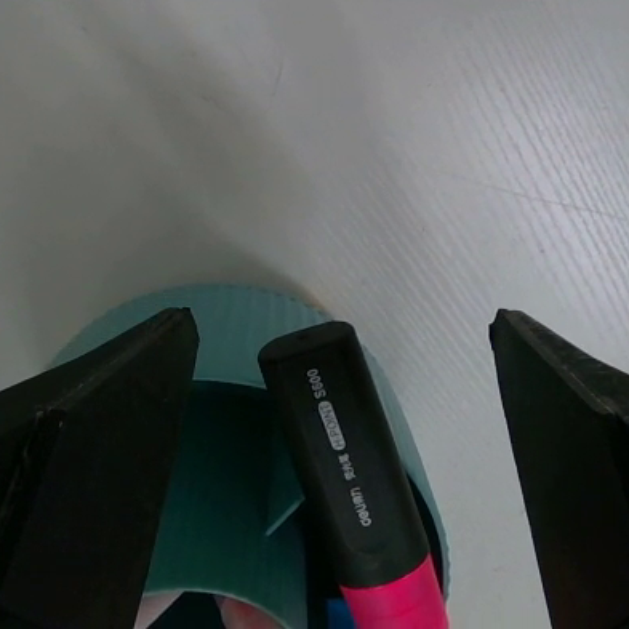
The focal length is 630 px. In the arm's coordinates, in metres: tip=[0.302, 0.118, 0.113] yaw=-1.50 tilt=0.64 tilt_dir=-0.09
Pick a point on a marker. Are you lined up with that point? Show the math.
Marker: at (360, 504)
Where the gripper would land, going straight down: (342, 322)
Offset right in the picture: about 0.003 m
Offset up in the picture: about -0.045 m
Picture right, in the arm's axes = (cos(yaw), sin(yaw)) = (cos(-1.50), sin(-1.50)) = (0.071, -0.997)
Picture up, in the arm's axes = (-sin(yaw), cos(yaw)) = (0.997, 0.071)
Move = offset right * picture right + offset up * picture up = 0.003 * (0.071, -0.997) + (-0.045) * (0.997, 0.071) = (-0.045, -0.006) m
New position = tip + move = (0.302, 0.118) + (-0.045, -0.006) = (0.257, 0.112) m
Distance to move = sqrt((-0.045)^2 + (-0.006)^2) = 0.045 m
Lined up (within 0.02 m)? 0.045 >= 0.02, so no
